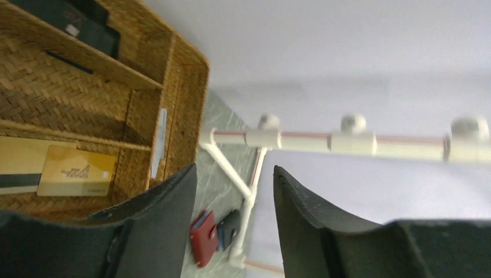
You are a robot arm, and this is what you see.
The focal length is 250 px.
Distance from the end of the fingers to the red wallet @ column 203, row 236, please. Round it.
0.44 m.
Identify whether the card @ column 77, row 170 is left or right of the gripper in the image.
Left.
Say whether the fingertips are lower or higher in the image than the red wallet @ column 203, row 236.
Higher.
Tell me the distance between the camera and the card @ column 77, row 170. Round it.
0.29 m.
